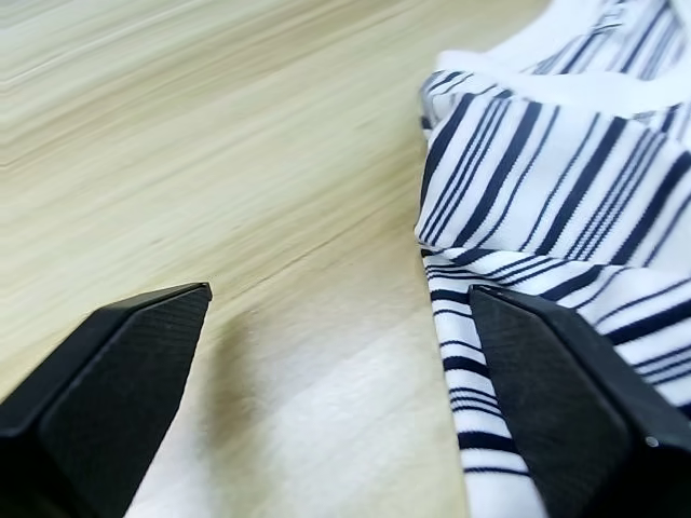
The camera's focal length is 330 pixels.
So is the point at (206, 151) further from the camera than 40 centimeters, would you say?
no
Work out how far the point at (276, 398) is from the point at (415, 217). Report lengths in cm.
As the crow flies, the point at (276, 398) to the point at (415, 217) is 7.5 centimeters.
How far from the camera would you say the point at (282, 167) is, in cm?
From the lens, the point at (282, 167) is about 13.6 centimeters away.
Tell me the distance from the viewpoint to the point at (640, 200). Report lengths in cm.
The point at (640, 200) is at a depth of 9.9 centimeters.
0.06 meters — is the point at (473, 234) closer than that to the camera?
no
